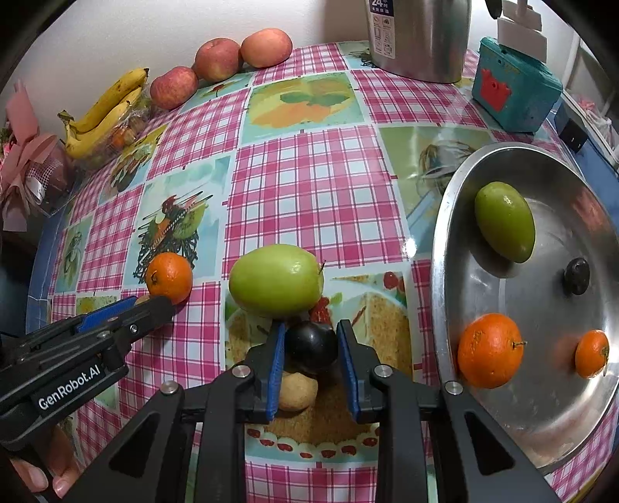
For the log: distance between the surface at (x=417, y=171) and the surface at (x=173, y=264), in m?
0.182
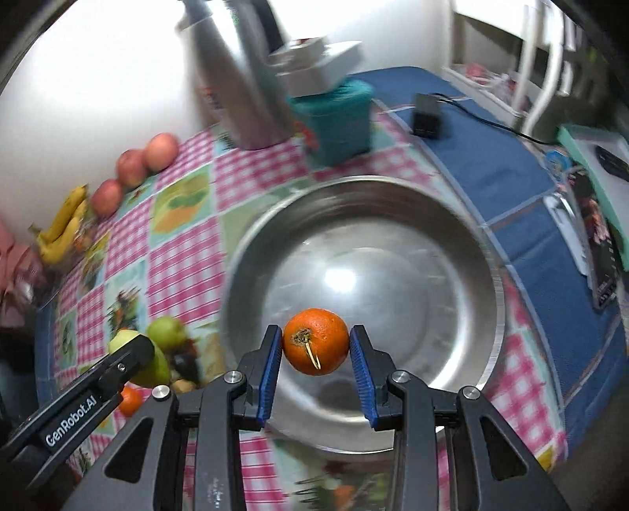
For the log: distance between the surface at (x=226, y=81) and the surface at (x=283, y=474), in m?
0.415
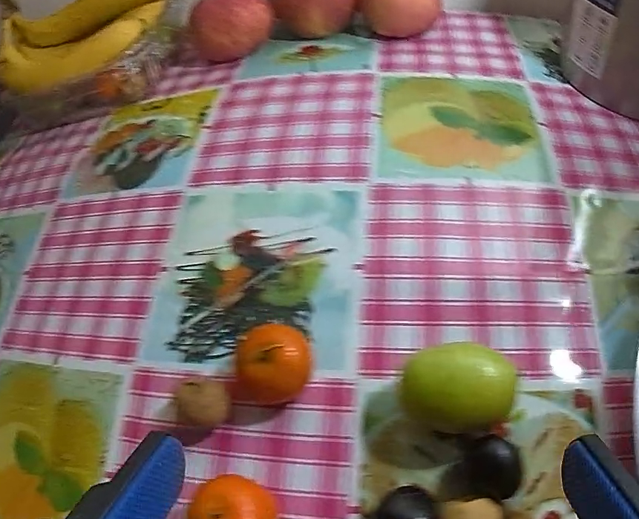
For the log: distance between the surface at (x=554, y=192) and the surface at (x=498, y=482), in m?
0.182
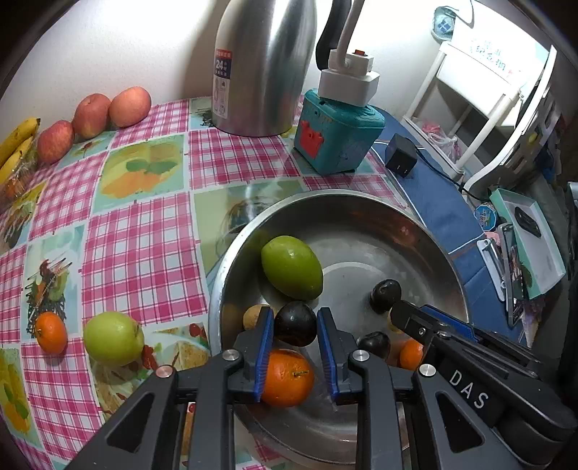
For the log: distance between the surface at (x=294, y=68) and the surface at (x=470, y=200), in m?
0.412
